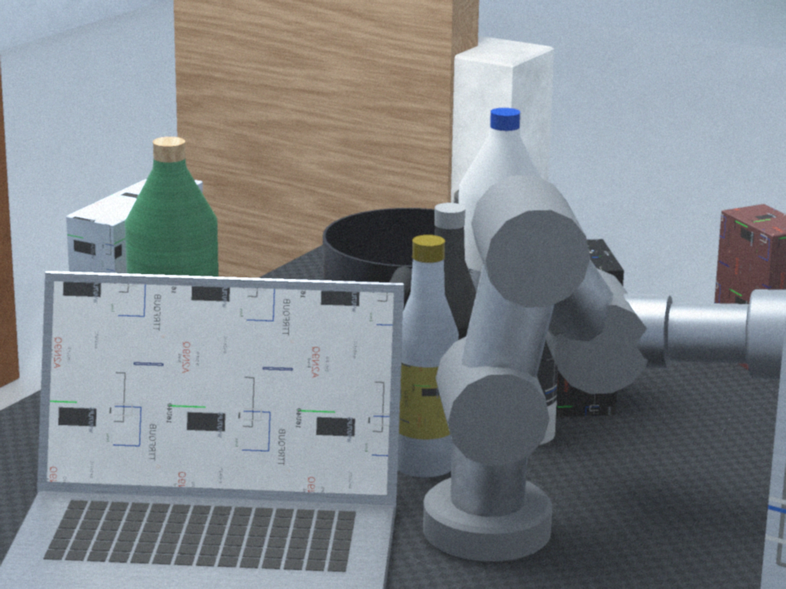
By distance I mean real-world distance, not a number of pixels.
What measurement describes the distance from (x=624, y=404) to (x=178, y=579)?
0.584m

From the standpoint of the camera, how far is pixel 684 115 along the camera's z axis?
5.724 m

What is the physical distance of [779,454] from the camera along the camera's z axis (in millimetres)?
1097

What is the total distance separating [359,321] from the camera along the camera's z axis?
1.788m

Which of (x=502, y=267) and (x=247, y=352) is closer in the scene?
(x=502, y=267)

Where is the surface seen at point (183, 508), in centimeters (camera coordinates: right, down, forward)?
(-19.1, 19.5, 177.2)

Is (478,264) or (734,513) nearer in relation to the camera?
(734,513)

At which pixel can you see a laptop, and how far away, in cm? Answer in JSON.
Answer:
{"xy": [214, 434], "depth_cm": 179.4}

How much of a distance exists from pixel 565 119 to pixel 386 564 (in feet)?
13.432

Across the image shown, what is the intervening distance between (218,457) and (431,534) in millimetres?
216

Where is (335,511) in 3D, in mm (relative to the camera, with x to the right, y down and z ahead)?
(-53, 198, 1770)

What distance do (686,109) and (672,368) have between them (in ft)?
12.353

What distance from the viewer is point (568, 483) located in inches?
73.16

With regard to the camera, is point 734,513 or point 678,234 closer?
point 734,513

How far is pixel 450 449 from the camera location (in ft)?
6.140

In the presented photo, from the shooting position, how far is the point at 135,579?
5.417ft

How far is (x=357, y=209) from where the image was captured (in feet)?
11.232

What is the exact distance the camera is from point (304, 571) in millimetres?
1668
